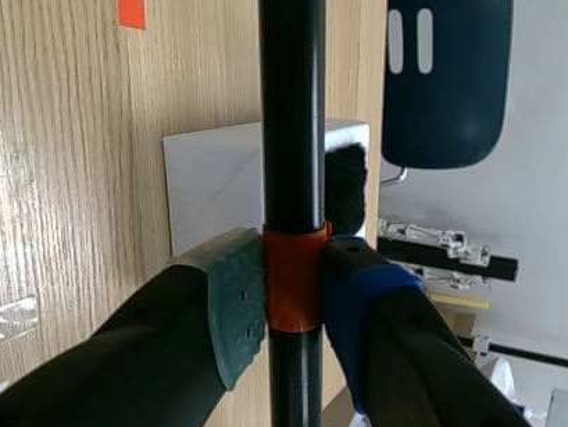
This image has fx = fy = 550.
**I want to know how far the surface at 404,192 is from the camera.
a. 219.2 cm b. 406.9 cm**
a

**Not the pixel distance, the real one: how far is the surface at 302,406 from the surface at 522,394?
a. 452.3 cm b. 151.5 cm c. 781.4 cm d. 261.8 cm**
d

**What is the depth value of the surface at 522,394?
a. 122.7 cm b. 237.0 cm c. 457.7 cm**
b

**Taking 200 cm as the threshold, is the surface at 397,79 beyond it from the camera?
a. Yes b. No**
b

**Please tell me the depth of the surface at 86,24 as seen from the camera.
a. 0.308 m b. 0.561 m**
a

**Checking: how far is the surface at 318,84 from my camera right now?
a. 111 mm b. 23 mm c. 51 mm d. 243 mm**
a

